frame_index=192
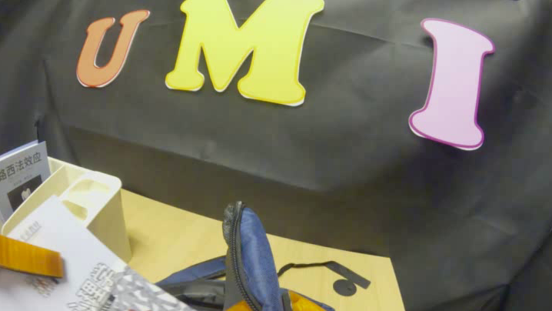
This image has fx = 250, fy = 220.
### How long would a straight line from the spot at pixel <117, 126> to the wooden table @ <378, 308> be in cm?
90.6 cm

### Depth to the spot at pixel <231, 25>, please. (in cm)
52.3 cm

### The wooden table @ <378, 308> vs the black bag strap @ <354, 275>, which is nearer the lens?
the wooden table

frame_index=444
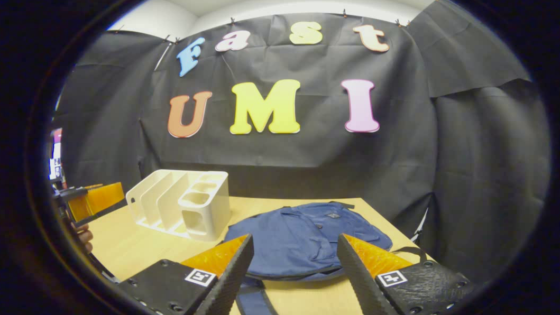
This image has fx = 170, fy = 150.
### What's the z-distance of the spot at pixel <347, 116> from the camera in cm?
75.9 cm

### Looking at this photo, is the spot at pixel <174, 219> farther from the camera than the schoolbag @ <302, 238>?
yes

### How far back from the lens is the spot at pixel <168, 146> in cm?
90.0 cm

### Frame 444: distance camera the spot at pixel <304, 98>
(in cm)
80.9 cm

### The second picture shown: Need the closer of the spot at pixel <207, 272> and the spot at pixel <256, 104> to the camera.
the spot at pixel <207, 272>

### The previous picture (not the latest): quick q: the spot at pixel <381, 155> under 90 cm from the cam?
yes

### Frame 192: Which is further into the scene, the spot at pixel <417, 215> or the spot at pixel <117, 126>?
the spot at pixel <117, 126>

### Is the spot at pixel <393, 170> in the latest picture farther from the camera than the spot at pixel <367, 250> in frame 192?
yes

